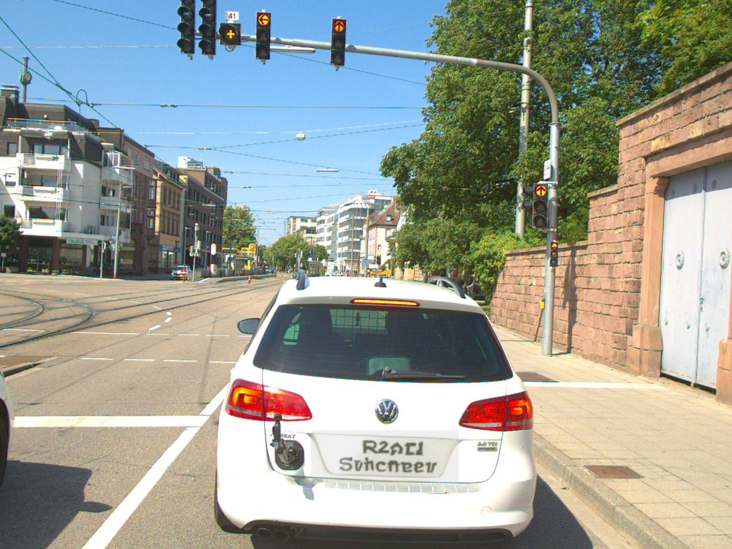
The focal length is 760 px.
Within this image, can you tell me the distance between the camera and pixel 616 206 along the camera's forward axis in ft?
43.0

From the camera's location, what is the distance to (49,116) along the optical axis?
2839 inches

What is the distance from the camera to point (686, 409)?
8.43m

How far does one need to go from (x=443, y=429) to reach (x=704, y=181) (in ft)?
27.3

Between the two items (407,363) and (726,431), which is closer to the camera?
(407,363)

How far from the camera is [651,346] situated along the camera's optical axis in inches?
454

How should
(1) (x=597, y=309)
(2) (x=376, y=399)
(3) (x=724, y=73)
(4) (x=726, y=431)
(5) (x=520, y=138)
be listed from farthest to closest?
(5) (x=520, y=138), (1) (x=597, y=309), (3) (x=724, y=73), (4) (x=726, y=431), (2) (x=376, y=399)

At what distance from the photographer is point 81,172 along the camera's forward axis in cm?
6947

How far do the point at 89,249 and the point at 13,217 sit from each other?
7145mm

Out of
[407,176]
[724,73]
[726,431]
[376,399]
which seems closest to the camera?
[376,399]

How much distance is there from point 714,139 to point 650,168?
1.99 metres

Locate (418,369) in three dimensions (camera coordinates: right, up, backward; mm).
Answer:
(251, -428, -3627)

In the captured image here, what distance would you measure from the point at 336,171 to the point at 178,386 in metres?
49.5

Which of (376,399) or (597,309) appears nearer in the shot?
(376,399)

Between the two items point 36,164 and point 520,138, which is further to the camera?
point 36,164

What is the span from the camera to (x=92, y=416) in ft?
24.6

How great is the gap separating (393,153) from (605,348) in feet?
52.1

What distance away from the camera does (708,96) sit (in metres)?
9.88

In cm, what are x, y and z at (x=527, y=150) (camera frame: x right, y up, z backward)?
(494, 364, -2350)

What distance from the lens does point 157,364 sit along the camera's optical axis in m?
11.5

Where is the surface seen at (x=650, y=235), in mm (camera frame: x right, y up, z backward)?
(4335, 576, -11679)

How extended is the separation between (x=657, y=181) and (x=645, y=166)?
1.16 ft

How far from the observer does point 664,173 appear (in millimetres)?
11336
